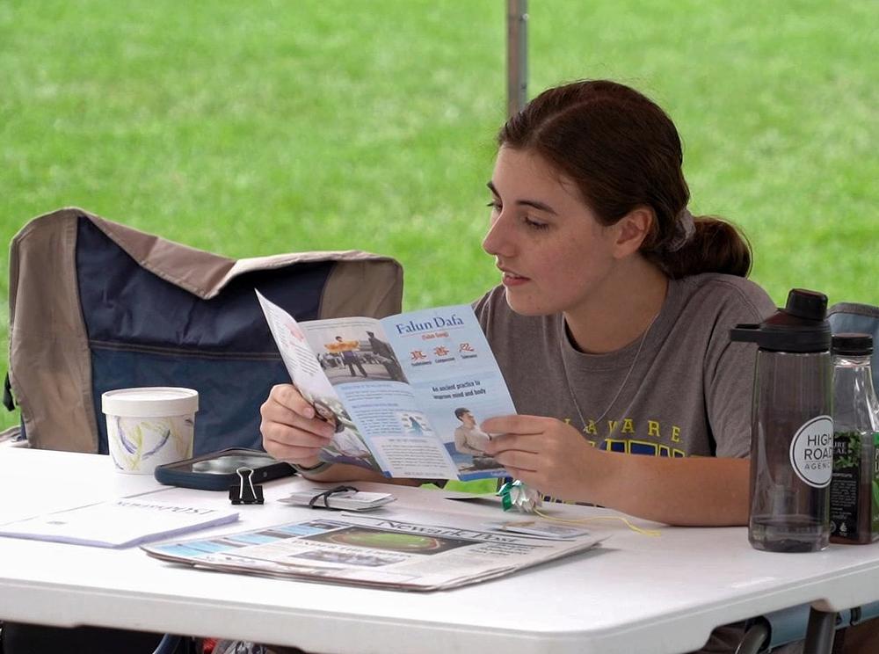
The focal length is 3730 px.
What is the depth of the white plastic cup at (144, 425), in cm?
418.9
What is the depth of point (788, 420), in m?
3.792
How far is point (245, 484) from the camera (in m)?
4.045
